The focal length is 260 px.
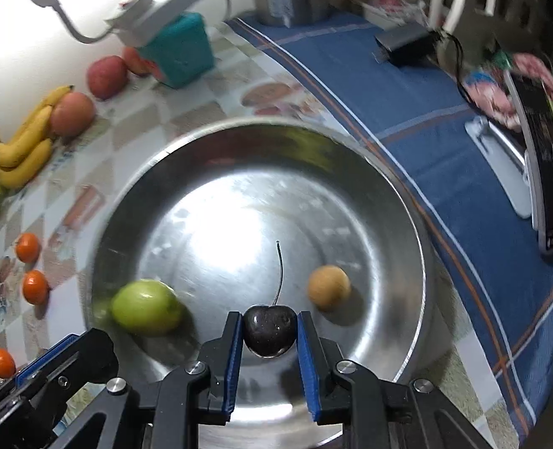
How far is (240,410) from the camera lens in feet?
0.43

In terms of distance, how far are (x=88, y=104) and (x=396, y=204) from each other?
40.8 cm

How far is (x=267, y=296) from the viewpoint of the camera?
6.49 inches

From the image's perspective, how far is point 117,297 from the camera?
0.480 ft

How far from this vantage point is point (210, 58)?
28.2 cm

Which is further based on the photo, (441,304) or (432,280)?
(441,304)

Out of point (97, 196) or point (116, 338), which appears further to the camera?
point (97, 196)

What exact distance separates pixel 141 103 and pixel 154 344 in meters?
0.30

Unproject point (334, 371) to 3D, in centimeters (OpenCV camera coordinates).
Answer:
(2.0, 4.8, 7.3)

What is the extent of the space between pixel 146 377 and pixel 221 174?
0.545ft

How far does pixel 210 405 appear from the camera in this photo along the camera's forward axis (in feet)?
0.20

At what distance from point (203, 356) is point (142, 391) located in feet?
0.09

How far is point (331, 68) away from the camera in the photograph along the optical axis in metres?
0.26

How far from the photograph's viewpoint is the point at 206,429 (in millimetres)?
117

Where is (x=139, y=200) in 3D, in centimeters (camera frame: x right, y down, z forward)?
(-10.9, -2.2, 18.7)

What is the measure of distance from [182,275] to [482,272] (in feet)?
0.75

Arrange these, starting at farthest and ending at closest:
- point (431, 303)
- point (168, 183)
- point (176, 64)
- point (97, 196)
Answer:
point (176, 64), point (97, 196), point (168, 183), point (431, 303)

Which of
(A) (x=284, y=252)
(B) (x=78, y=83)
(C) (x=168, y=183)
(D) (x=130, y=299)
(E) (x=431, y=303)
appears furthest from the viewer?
(B) (x=78, y=83)

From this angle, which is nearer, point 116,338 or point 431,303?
point 431,303

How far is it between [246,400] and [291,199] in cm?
14.4

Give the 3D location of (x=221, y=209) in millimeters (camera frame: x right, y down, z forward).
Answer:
(-43, -12, 196)

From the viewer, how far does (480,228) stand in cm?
16.2

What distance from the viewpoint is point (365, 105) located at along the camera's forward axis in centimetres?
22.8
